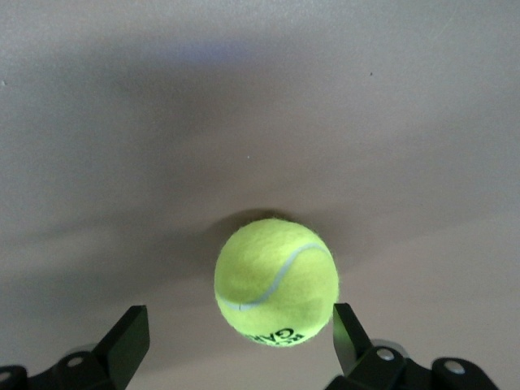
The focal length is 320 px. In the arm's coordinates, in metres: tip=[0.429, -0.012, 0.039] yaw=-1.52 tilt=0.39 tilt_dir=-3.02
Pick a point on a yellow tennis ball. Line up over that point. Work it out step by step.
Yellow tennis ball: at (277, 280)
Where the gripper would land: (241, 310)
Error right in the picture: about 0.018 m
Error up in the picture: about 0.025 m
Picture right, in the arm's axes = (cos(yaw), sin(yaw)) = (cos(-1.52), sin(-1.52)) = (0.051, -0.999)
Picture up, in the arm's axes = (-sin(yaw), cos(yaw)) = (0.999, 0.051)
Move = error right * picture right + error up * picture up = 0.018 * (0.051, -0.999) + 0.025 * (0.999, 0.051) = (0.026, -0.017) m
Target = tip + move = (0.429, -0.012) + (0.026, -0.017) = (0.455, -0.029) m
Length of the move = sqrt(0.026^2 + (-0.017)^2) = 0.031 m
Already lined up (within 0.02 m)? 0.031 >= 0.02, so no
